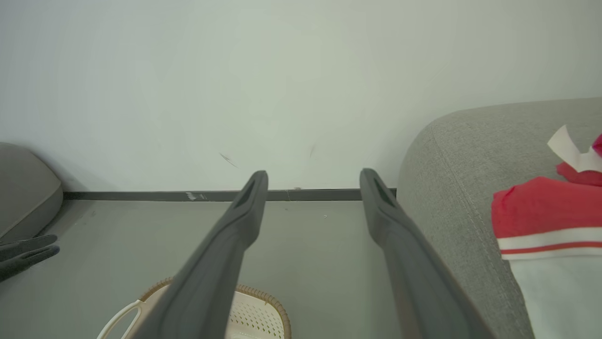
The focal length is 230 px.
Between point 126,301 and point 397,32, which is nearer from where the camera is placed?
point 397,32

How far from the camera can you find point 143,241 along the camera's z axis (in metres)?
0.694

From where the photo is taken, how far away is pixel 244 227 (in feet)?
0.267

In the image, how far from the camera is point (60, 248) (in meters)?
0.724

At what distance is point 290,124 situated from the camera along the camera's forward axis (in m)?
0.549

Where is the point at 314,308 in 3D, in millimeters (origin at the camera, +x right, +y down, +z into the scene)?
(27, 287, 474)

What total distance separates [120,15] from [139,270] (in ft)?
2.018

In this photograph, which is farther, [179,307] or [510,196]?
[510,196]

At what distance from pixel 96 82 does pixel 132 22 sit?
0.215 metres

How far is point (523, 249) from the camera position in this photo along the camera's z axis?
0.524ft

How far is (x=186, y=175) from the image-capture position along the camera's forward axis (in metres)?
0.727

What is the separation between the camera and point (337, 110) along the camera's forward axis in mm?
506

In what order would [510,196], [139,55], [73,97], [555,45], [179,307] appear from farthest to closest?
1. [73,97]
2. [139,55]
3. [555,45]
4. [510,196]
5. [179,307]

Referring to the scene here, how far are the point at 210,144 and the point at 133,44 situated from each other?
27.5cm

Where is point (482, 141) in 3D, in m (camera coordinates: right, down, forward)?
(0.217, -0.032, 0.273)

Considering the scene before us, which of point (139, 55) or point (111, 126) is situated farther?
point (111, 126)

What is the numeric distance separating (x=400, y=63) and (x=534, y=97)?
0.868ft

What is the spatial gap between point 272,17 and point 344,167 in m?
0.373

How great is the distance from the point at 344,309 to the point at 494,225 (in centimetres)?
37.5

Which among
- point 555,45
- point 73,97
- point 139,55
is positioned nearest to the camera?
point 555,45

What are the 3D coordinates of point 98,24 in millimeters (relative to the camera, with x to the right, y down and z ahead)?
(-431, -306, 464)

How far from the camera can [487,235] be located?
202 mm

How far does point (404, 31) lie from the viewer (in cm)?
39.0
